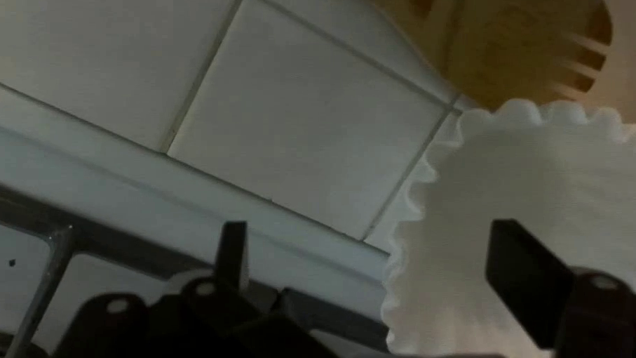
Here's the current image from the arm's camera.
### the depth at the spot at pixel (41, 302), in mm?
224

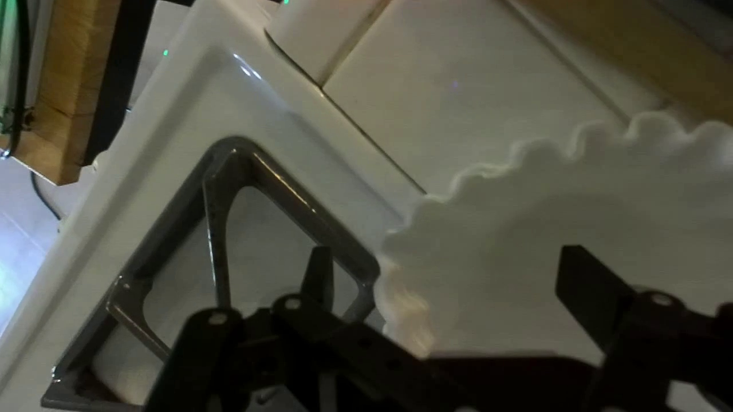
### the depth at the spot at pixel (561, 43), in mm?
170

